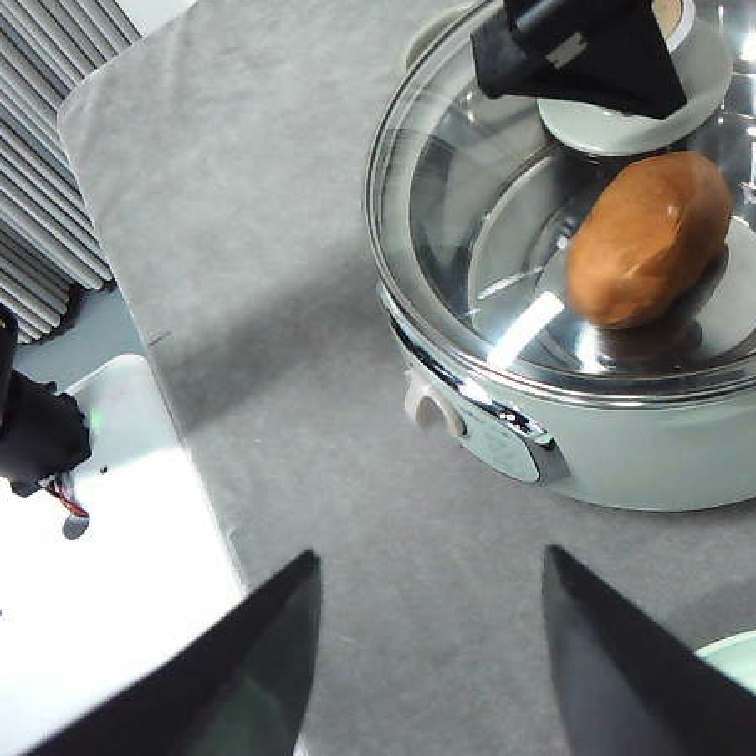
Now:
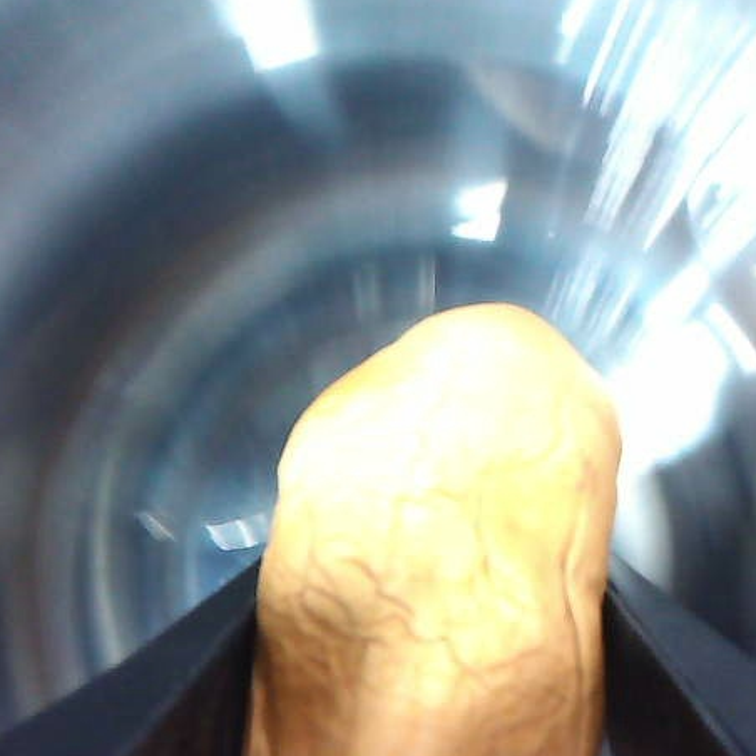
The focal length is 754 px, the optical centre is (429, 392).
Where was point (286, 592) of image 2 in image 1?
moved
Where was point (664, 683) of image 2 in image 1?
on the gripper
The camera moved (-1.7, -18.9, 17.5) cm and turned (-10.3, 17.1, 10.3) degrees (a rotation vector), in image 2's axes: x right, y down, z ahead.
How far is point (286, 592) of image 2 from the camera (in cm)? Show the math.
Same point in image 1: it moved, so can't triangulate
Estimated depth: about 8.9 cm
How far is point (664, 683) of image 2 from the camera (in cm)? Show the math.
Same point in image 1: it moves with the camera, so can't triangulate
Estimated depth: about 8.8 cm
